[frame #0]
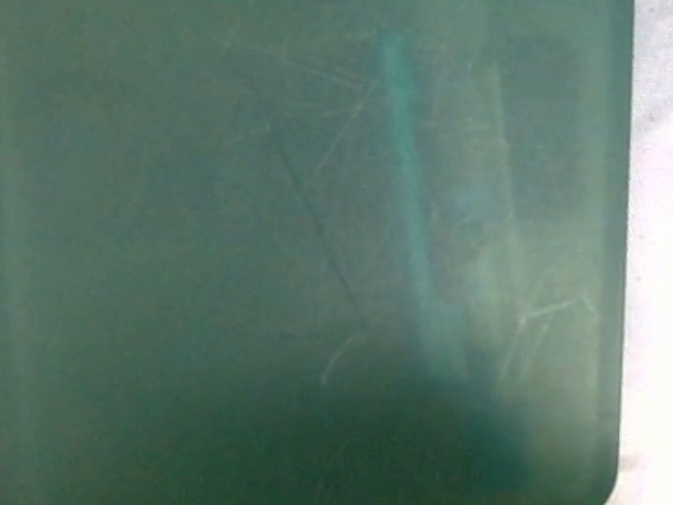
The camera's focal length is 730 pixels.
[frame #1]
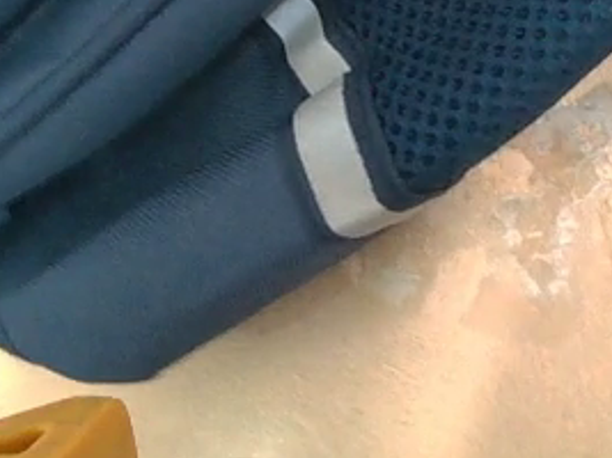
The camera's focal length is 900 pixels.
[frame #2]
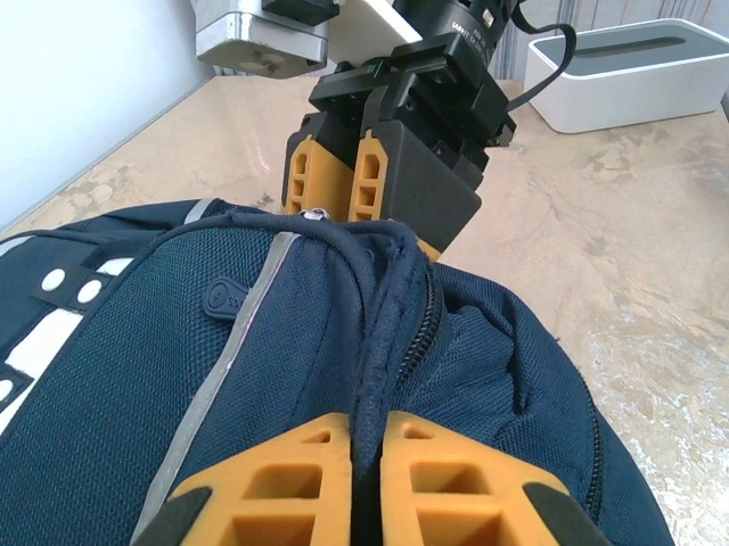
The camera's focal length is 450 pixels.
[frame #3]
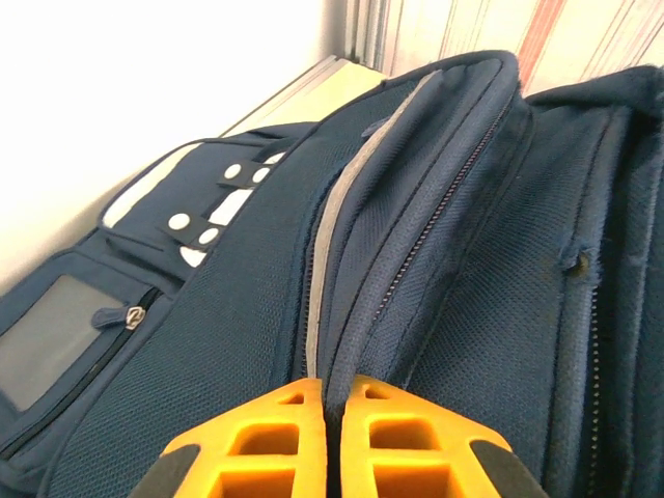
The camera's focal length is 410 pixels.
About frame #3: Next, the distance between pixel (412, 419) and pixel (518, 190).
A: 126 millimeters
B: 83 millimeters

B

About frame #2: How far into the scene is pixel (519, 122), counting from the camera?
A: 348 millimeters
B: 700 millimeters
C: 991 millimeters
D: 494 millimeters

D

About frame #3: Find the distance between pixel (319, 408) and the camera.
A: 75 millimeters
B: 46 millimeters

A

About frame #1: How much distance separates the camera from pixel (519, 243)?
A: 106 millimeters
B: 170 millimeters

B

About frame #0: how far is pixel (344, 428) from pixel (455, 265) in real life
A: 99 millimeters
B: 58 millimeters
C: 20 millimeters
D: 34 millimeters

C

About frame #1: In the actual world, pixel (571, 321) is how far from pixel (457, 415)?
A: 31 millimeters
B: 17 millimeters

A

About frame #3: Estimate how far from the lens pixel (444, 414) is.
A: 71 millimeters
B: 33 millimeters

A

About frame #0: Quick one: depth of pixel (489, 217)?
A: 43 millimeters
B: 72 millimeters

B

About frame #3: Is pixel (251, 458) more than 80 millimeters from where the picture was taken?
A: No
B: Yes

A

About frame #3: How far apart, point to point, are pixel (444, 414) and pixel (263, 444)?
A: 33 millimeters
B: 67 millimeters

A

